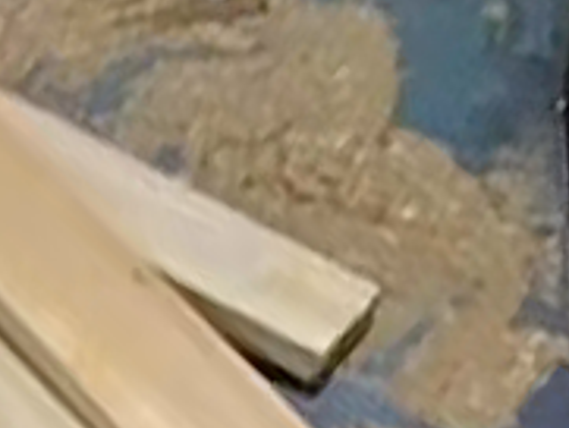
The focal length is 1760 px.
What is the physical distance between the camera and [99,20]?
1.146 m

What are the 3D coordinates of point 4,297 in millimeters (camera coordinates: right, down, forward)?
(-132, 39, 840)

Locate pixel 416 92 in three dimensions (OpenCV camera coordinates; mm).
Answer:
(82, -75, 1097)

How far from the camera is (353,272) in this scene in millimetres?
945

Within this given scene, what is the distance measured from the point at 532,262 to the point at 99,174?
0.243 m

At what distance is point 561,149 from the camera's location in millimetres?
1071

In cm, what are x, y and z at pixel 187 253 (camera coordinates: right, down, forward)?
(-4.8, 1.9, 87.0)

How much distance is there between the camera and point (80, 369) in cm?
81.3

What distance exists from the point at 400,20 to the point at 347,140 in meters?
0.148

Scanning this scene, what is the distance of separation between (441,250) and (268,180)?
0.373 feet

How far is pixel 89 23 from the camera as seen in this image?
1.143 meters

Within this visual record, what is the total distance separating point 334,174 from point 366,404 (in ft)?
0.638

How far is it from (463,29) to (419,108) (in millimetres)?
103

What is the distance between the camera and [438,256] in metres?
0.958

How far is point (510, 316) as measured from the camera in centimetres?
92.0

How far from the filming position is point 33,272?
85.0 centimetres

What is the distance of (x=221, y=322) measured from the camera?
854mm

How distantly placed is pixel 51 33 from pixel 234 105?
0.144 metres
